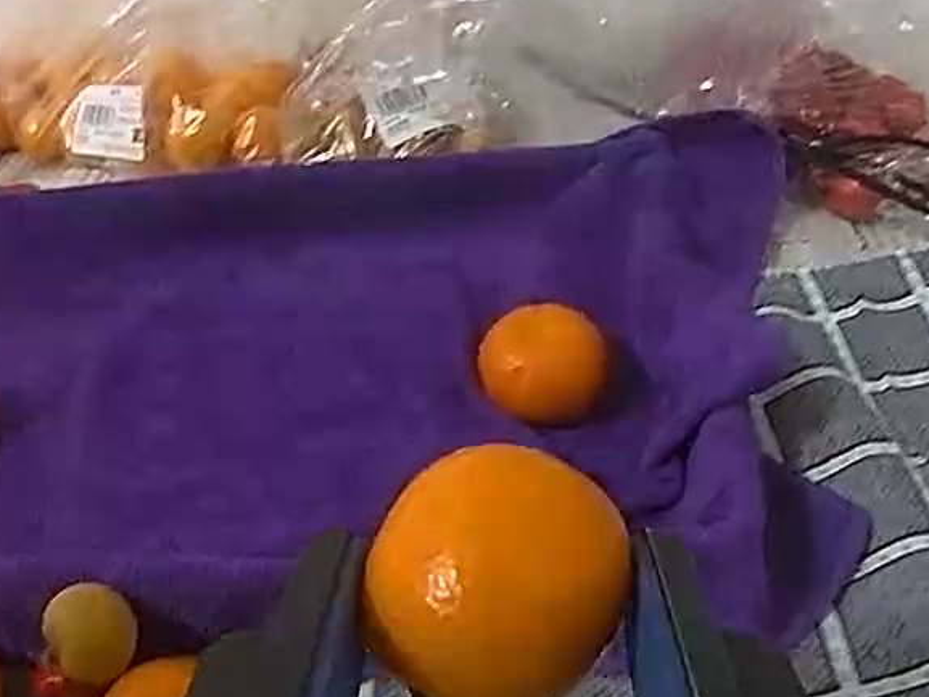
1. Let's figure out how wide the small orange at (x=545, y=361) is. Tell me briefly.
Somewhere near 1.6 in.
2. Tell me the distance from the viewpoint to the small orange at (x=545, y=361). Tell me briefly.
Approximately 12.0 in.
